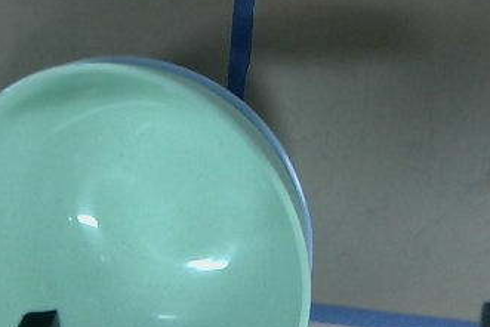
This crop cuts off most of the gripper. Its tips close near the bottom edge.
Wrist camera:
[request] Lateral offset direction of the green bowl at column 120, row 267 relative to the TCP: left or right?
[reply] left
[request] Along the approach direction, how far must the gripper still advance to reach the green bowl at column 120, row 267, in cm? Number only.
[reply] 16.6
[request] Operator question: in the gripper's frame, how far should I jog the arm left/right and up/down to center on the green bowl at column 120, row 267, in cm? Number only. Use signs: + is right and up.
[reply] [-5.7, -5.3]
